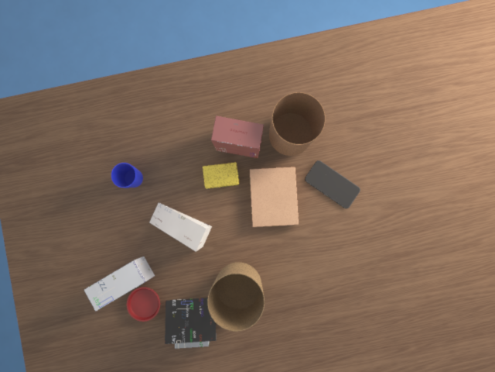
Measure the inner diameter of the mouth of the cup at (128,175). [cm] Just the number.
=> 5.8
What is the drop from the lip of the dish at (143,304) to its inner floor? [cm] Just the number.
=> 1.2
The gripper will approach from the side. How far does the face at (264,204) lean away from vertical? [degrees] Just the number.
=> 90
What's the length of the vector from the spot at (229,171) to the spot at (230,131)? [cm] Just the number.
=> 15.2
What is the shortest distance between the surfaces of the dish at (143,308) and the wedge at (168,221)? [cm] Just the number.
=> 15.2
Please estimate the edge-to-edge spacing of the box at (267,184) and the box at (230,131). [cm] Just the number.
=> 3.1
